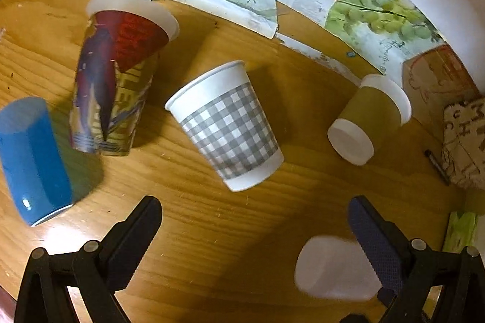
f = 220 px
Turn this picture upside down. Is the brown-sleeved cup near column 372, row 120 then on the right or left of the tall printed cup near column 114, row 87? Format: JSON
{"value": "left"}
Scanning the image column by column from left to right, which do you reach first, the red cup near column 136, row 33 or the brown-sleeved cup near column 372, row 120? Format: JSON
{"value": "the red cup"}
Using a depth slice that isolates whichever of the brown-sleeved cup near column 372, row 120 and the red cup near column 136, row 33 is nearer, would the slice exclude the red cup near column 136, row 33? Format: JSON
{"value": "no"}
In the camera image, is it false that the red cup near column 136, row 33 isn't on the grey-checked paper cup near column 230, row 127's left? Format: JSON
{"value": "yes"}
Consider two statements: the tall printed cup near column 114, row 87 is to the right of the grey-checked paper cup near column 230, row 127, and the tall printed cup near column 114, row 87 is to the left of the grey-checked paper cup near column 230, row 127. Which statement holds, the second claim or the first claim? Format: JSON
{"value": "the second claim"}
